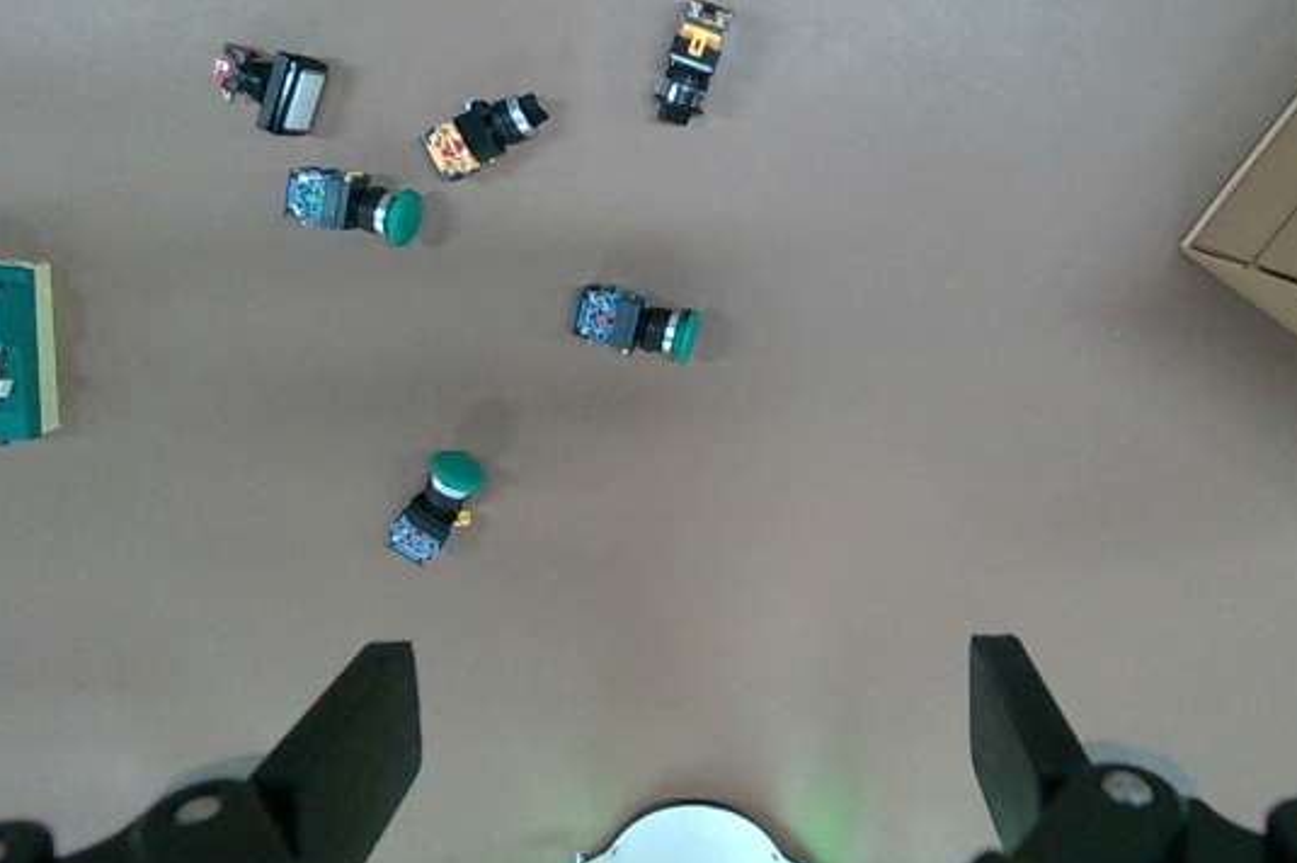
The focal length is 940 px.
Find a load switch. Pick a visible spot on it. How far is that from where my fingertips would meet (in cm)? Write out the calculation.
Where the fingertips would meet: pixel (695, 653), depth ~ 16.4 cm
Load switch: pixel (13, 352), depth ~ 61.5 cm
Forward = object depth - fingertip depth = 61.5 - 16.4 = 45.1 cm
Right of the fingertips ~ -48.2 cm
Down from the fingertips ~ -3.3 cm
Straight-line distance = sqrt(forward**2 + right**2 + down**2) = sqrt(45.1**2 + (-48.2)**2 + (-3.3)**2) = 66.1 cm
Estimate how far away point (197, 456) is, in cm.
66.6
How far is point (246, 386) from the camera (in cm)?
65.4
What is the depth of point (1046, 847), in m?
0.094
